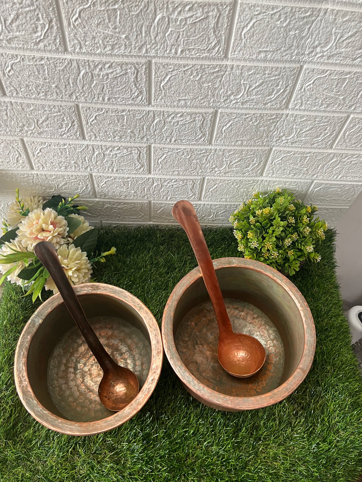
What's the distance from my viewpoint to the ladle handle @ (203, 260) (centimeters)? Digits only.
70.7
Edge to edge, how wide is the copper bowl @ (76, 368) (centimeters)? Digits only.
26.6
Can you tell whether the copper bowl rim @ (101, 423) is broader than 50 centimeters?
No
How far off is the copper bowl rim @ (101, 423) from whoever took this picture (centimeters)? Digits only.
64.2
